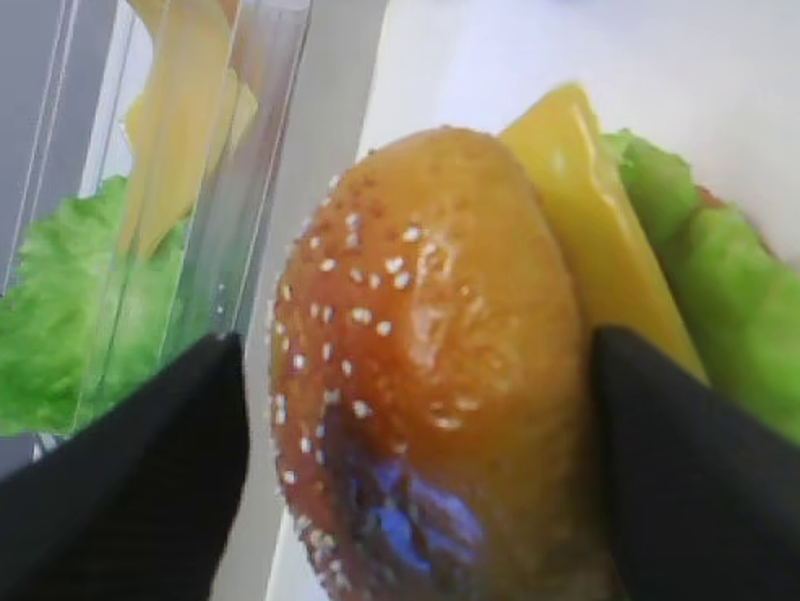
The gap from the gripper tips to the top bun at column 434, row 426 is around 2.1cm.
